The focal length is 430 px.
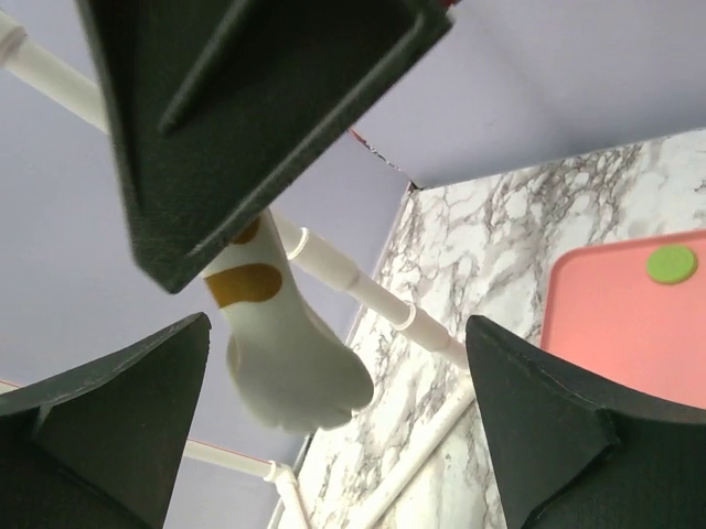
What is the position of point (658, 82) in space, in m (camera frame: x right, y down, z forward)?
(0.369, -0.230, 0.523)

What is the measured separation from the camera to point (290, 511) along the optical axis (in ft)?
2.216

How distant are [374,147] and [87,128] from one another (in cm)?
50.6

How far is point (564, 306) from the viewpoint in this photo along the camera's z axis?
1.731 ft

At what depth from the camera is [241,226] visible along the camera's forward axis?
0.313 ft

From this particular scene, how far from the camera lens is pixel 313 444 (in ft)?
2.467

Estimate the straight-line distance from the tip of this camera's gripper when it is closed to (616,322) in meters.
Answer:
0.437

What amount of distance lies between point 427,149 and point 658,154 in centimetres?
38.7

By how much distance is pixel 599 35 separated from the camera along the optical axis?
0.502 m

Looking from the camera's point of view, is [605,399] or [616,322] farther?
[616,322]

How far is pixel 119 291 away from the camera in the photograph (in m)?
0.612

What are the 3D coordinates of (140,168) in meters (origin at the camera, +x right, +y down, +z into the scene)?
(-0.047, -0.022, 0.094)

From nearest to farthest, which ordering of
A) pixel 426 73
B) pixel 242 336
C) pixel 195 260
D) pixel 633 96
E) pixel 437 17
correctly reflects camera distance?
pixel 437 17 < pixel 195 260 < pixel 242 336 < pixel 633 96 < pixel 426 73

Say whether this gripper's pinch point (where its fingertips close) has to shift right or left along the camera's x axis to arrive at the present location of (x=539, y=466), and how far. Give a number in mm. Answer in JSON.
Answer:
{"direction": "right", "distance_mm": 46}

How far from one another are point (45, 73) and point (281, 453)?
66.0cm

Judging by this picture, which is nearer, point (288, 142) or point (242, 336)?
point (288, 142)

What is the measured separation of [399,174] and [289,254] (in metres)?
0.606

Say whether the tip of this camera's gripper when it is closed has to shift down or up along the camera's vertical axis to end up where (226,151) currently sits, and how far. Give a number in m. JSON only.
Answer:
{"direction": "up", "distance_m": 0.043}

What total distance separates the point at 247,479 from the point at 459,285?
47.5cm

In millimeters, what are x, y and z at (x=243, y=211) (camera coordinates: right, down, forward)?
(-25, -13, 94)

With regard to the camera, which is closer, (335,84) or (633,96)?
(335,84)

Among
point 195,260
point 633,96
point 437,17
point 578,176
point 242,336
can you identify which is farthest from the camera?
point 578,176

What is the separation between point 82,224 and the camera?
1.923 ft

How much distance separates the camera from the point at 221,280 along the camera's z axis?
0.374ft

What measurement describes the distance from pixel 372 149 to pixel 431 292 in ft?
1.148

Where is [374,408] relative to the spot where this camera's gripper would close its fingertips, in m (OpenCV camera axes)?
(0.035, 0.202, 0.539)

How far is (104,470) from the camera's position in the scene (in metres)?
0.086
